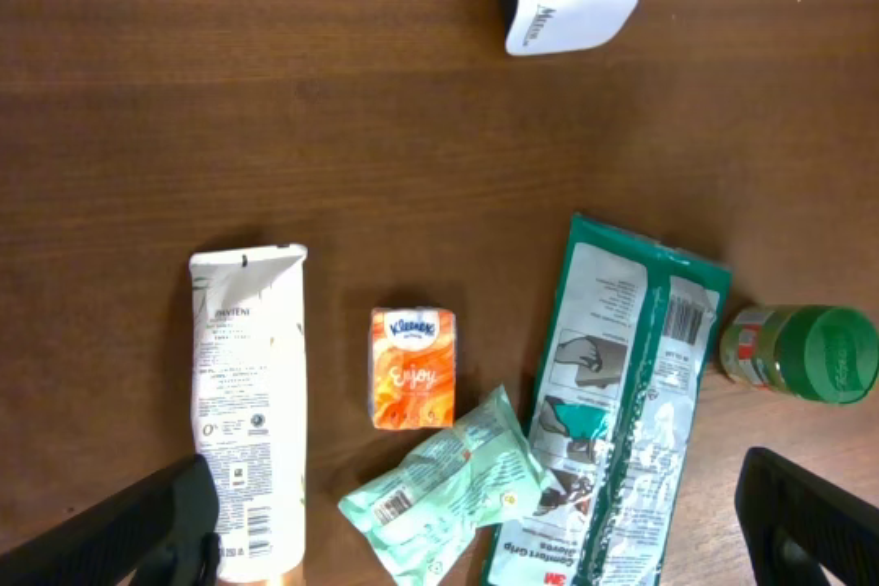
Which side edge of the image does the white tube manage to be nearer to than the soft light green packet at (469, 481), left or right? left
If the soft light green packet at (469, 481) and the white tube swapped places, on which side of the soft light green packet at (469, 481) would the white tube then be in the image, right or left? right
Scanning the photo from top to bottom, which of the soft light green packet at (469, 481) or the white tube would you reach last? the soft light green packet
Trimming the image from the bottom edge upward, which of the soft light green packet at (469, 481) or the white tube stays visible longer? the white tube
